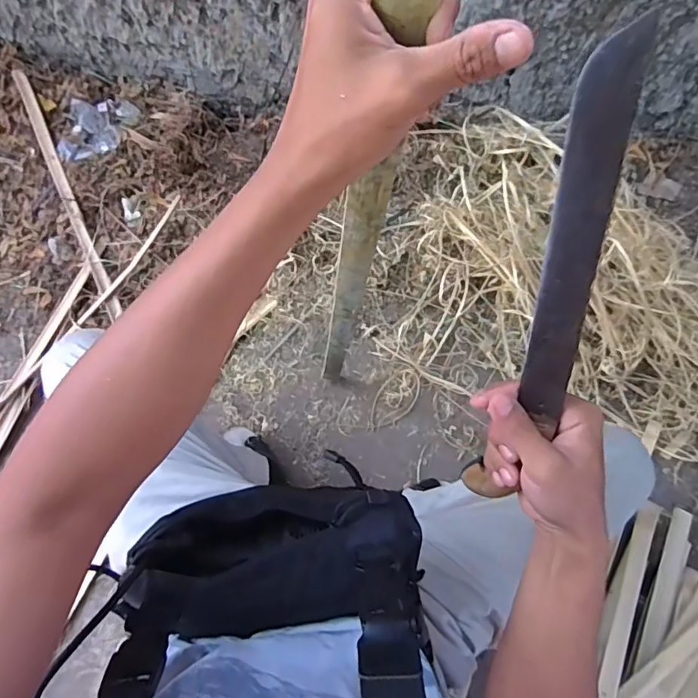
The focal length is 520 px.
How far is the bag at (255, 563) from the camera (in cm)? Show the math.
Opposite edges: (127, 560), (420, 550)
True span ≈ 22.6 cm
Span in pixels = √((420 − 127)² + (560 − 550)²) = 293 px
Distance from the camera = focal length × true span / span in pixels = 520 × 22.6 / 293 = 40.1 cm
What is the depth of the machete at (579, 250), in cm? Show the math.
Opposite edges: (647, 12), (542, 436)
True span ≈ 27.5 cm
Span in pixels = √((647 − 542)² + (436 − 12)²) = 437 px
Distance from the camera = focal length × true span / span in pixels = 520 × 27.5 / 437 = 32.7 cm
